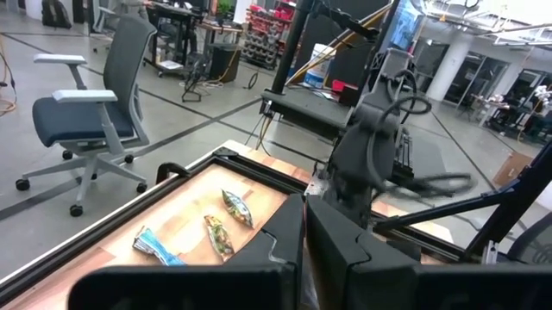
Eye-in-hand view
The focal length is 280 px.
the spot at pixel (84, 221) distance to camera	153.6 centimetres
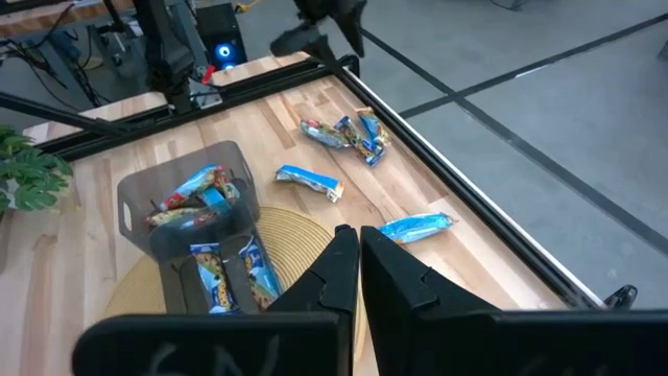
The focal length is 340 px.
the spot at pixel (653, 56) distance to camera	230.6 centimetres
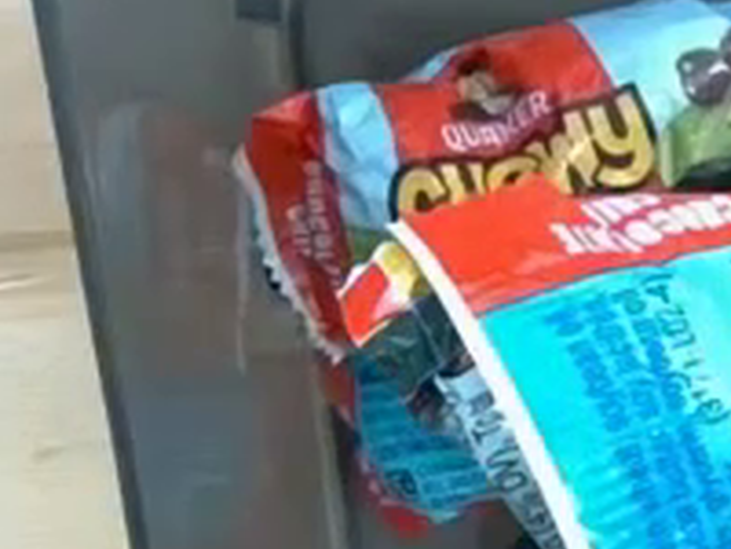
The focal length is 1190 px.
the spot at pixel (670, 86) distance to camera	13.7 centimetres
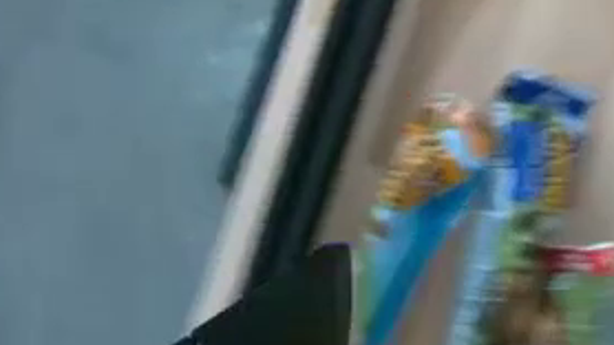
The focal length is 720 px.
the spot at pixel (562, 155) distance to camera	25.4 centimetres
